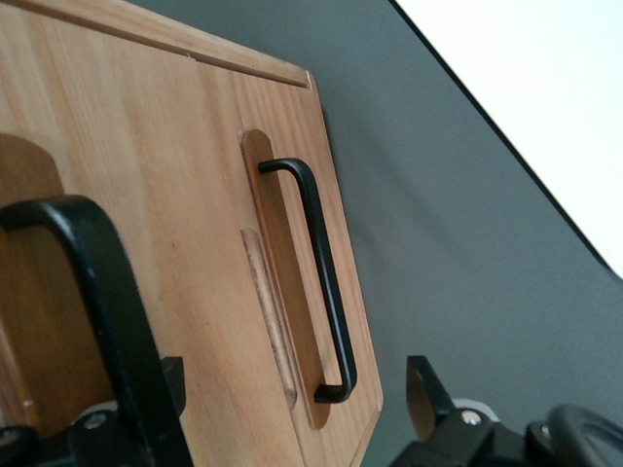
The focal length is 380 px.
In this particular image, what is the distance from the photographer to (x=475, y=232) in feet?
1.05

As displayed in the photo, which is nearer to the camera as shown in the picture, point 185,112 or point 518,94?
point 185,112

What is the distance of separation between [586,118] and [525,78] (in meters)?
0.05

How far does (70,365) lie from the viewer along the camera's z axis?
11.7 cm

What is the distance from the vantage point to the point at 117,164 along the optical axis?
14.7 centimetres

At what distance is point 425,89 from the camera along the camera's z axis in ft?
1.02

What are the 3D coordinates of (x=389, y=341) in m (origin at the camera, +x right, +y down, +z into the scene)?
(0.075, 0.110, 0.380)

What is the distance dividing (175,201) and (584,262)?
0.993ft

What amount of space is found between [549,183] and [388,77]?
155mm

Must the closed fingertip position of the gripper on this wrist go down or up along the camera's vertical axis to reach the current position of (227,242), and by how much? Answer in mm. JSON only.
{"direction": "up", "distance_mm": 48}

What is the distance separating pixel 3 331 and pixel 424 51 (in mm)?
319

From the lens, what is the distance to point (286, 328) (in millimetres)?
242

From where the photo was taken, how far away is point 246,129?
233mm

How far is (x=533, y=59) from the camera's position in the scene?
27.3 centimetres

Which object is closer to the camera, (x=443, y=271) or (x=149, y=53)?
(x=149, y=53)

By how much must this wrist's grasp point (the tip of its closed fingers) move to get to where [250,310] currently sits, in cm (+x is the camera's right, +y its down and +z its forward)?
(-2.7, -1.0, 5.7)

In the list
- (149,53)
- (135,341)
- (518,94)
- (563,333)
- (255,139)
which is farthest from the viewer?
(563,333)

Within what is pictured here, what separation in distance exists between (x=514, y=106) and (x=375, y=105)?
0.363 feet

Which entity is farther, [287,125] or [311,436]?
[287,125]

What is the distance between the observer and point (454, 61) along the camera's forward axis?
0.29 metres

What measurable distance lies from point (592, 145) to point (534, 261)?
9.7 centimetres

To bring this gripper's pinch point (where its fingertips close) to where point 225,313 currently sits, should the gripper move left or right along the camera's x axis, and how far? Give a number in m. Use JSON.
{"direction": "left", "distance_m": 0.037}

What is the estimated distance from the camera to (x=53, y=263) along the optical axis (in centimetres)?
11.6

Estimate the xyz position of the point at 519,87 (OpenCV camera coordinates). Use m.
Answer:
(0.153, -0.111, 0.280)

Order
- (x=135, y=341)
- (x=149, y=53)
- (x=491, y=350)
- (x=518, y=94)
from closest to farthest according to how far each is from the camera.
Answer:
(x=135, y=341)
(x=149, y=53)
(x=518, y=94)
(x=491, y=350)

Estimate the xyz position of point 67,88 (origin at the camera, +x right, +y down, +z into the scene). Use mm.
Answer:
(-89, -52, 133)

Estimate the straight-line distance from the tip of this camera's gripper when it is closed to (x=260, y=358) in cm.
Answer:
6.5
